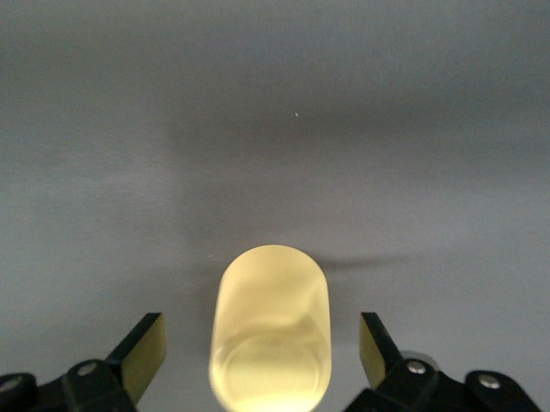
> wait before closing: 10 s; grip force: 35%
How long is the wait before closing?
10 s
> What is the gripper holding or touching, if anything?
Nothing, its jaws are open.
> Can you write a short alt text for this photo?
A pale yellow, rounded object sits between the open black jaws of a gripper on a plain grey surface.
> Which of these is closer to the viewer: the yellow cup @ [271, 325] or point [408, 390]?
point [408, 390]
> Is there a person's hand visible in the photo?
No, there isn't.
